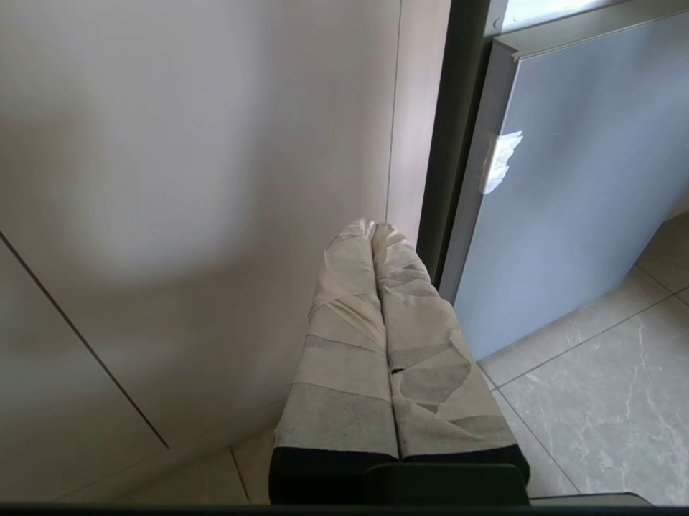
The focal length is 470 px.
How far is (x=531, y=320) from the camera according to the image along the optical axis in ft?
3.516

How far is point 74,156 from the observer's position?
385mm

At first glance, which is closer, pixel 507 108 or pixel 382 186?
pixel 507 108

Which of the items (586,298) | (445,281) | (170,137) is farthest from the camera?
(586,298)

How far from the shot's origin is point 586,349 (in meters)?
1.140

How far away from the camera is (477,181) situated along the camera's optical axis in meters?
0.634

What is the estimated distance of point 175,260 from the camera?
0.522 m

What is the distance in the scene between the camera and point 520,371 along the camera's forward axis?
3.621ft

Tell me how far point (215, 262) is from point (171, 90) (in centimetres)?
22.2

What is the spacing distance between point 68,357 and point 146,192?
0.233 metres

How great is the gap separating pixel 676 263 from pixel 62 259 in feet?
4.880

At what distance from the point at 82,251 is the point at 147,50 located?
0.204 metres

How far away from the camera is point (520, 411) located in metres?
1.037

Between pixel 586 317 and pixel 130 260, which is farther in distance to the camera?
pixel 586 317

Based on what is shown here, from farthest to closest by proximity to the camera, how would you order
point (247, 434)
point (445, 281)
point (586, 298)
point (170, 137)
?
1. point (586, 298)
2. point (247, 434)
3. point (445, 281)
4. point (170, 137)

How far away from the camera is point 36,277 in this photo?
43.5 cm

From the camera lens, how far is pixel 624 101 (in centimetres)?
64.4

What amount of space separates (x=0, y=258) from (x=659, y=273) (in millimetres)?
1472

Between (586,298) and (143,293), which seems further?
(586,298)

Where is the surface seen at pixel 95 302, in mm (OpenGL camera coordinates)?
(-272, -49, -496)

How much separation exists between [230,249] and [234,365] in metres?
0.255

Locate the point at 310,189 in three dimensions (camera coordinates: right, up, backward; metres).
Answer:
(-0.042, 0.084, -0.570)

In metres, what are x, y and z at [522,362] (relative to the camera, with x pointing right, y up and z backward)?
(0.422, -0.249, -1.118)
